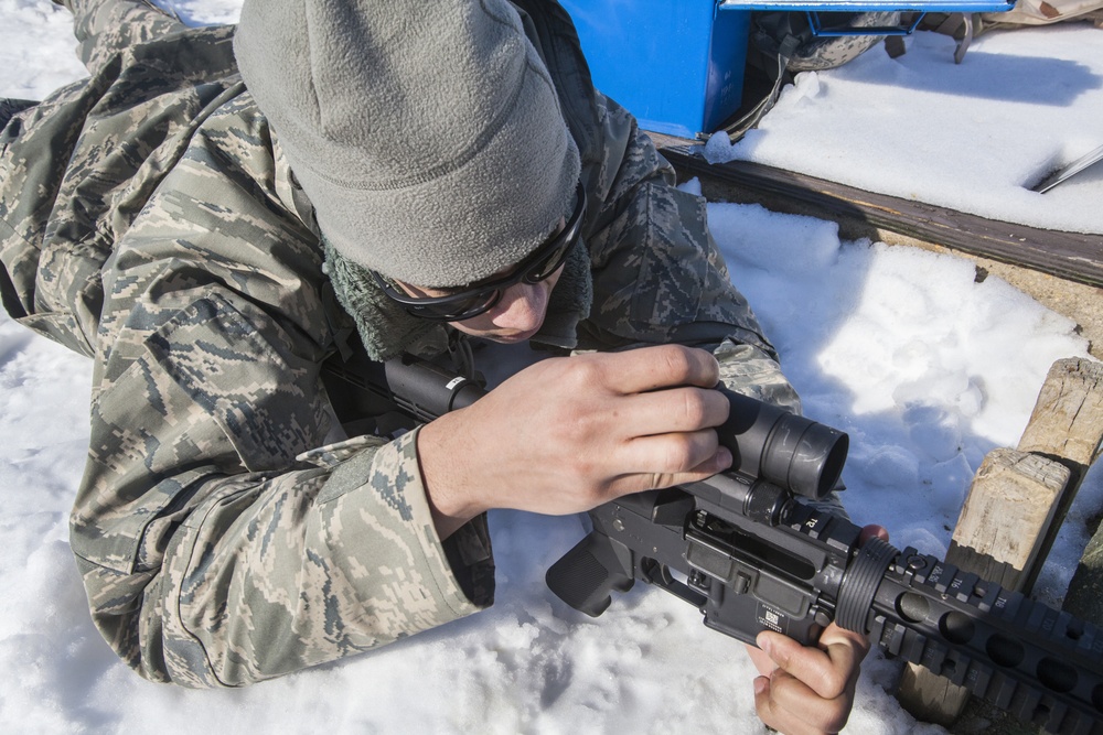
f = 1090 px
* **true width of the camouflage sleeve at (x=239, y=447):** 9.4 inches
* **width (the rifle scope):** 1.6 inches
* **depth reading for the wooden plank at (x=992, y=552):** 28.7 inches
